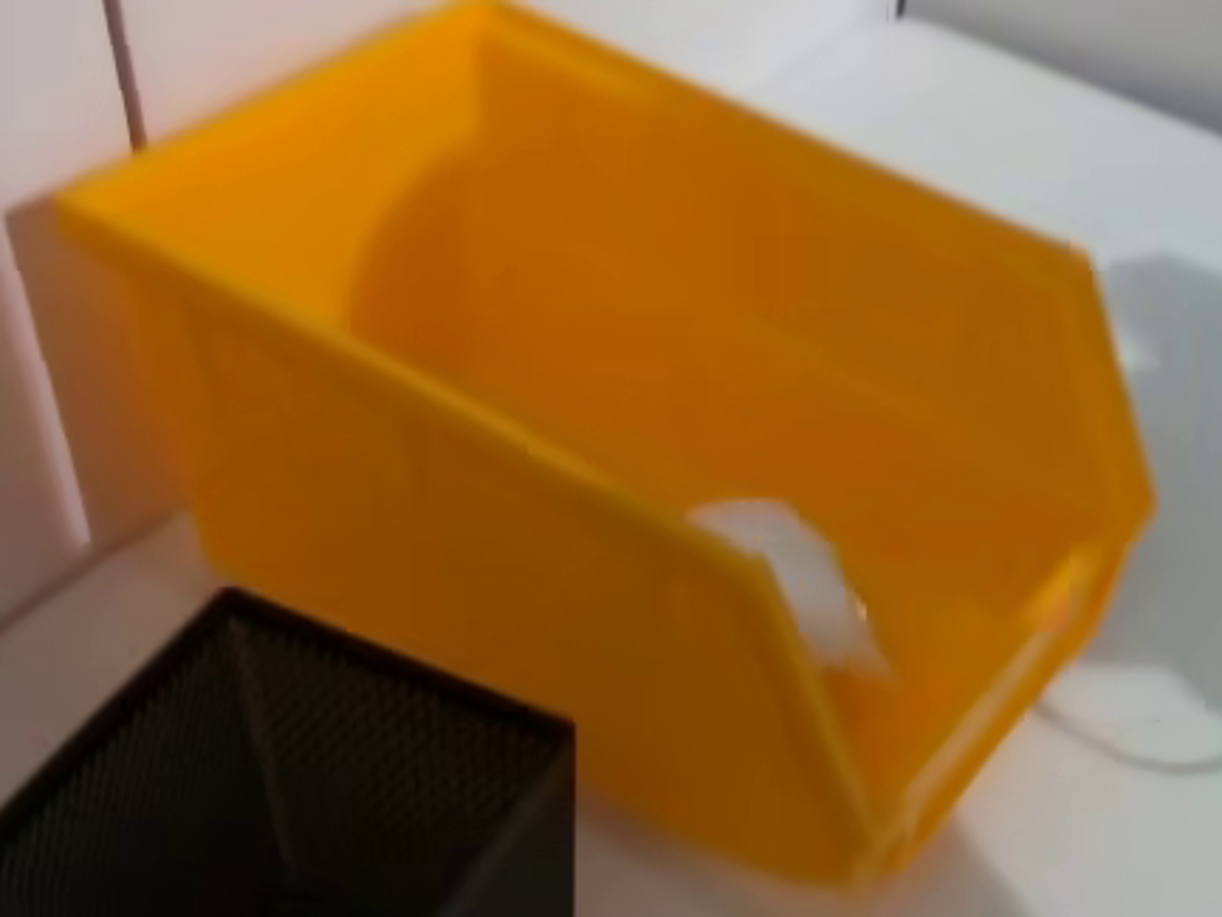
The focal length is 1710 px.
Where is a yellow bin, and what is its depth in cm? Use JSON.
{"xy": [692, 424], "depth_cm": 49.4}
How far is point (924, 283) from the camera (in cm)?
42.7
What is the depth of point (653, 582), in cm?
34.5
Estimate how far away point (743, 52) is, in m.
0.656
